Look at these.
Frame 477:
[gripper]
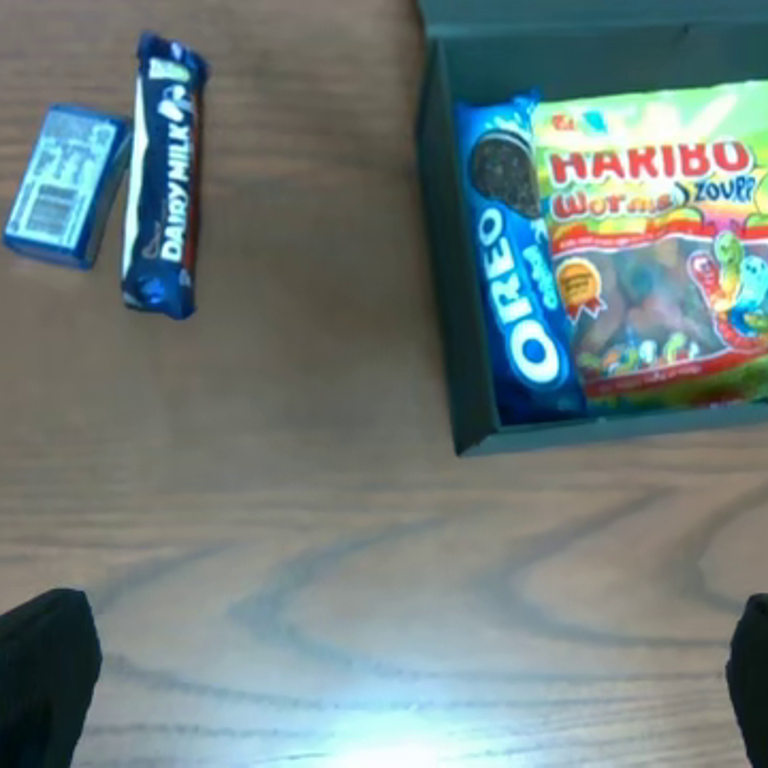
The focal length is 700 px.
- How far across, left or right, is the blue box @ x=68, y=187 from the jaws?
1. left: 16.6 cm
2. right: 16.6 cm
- 1
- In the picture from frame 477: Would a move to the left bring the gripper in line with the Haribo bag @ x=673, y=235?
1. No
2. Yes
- 1
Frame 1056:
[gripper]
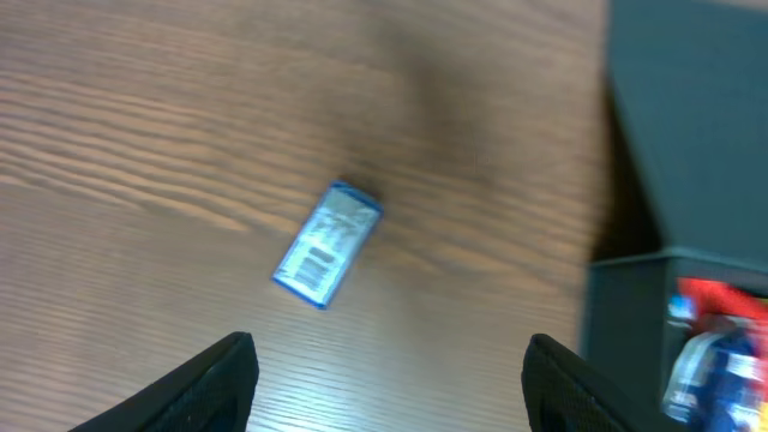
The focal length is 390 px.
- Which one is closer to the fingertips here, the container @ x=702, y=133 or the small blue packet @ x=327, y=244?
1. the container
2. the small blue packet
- 2
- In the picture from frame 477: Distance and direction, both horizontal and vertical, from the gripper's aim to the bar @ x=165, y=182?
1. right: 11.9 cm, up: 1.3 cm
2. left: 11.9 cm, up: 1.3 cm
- 2
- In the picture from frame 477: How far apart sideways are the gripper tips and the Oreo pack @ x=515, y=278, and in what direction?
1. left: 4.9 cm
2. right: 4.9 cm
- 2
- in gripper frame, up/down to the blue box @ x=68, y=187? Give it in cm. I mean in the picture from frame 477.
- up: 1.2 cm
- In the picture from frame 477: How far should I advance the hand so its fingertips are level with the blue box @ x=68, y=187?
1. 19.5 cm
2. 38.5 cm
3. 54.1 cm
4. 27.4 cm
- 4
